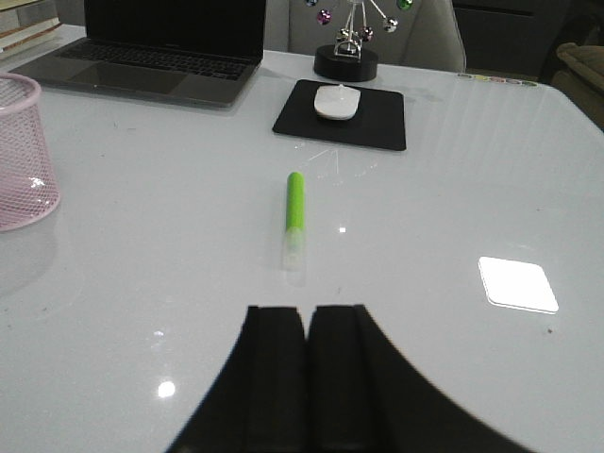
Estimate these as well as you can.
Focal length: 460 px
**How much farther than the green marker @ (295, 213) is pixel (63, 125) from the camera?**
My estimate is 13.0 centimeters.

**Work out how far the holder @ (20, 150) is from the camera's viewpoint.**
Estimated at 34.9 centimeters.

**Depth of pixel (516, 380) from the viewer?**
Pixel (516, 380) sits about 29.4 centimeters away.

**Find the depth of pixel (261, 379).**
Somewhere near 8.9 centimeters.

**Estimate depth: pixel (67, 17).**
Pixel (67, 17) sits about 112.1 centimeters away.

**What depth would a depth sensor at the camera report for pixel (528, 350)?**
Close to 31.5 centimeters.

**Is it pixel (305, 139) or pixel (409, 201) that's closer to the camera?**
Should be pixel (409, 201).

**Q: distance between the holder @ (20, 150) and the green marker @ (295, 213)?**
roughly 21.6 centimeters

